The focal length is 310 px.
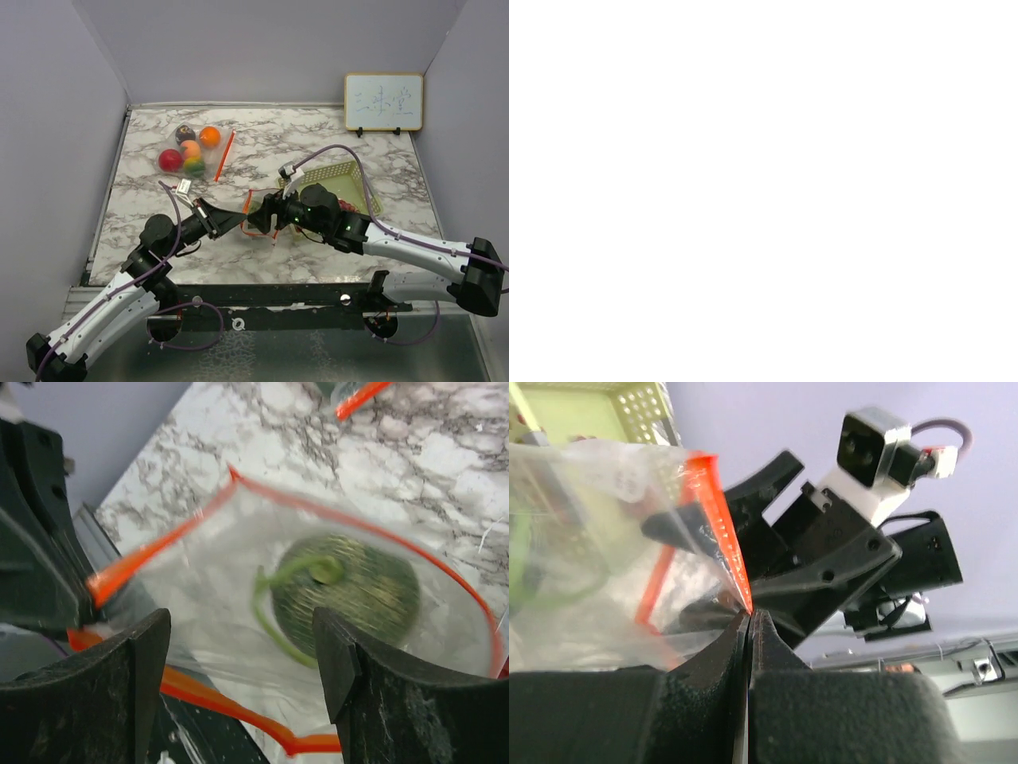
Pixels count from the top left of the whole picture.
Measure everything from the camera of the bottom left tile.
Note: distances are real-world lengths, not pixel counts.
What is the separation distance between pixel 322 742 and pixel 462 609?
180 millimetres

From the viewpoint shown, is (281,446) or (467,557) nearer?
(467,557)

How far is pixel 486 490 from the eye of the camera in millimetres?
294

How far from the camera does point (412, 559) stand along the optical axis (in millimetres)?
308

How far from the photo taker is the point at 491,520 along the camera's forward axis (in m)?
0.28

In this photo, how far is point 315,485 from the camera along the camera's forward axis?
38.3 centimetres

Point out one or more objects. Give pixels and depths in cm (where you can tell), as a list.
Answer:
- table [445,446]: 32.3 cm
- bag [199,613]: 40.2 cm
- melon [349,589]

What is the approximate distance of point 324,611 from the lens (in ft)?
0.44

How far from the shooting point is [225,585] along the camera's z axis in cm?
40.1

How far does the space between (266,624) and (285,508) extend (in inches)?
5.71

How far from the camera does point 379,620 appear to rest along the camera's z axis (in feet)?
0.97

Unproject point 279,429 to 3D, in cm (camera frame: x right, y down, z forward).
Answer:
(3.3, -20.1, 43.4)

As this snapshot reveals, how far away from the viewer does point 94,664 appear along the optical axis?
0.265 feet

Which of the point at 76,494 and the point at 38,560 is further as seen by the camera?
the point at 76,494

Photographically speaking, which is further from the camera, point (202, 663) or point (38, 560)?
point (202, 663)

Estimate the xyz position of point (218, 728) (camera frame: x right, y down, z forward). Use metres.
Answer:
(-0.042, 0.174, 0.352)

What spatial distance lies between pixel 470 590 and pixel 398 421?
207mm

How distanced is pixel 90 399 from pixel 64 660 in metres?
0.58
